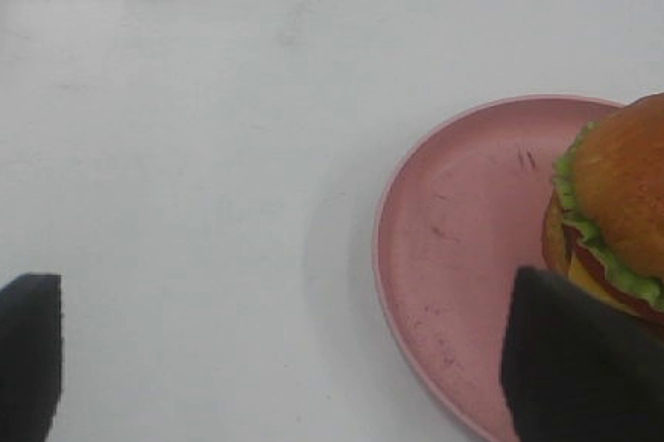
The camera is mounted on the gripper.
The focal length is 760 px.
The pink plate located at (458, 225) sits 11.6 inches from the gripper's fingertips.
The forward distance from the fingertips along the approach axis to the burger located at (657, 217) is 6.8 inches.
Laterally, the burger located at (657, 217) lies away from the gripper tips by 6.1 inches to the right.
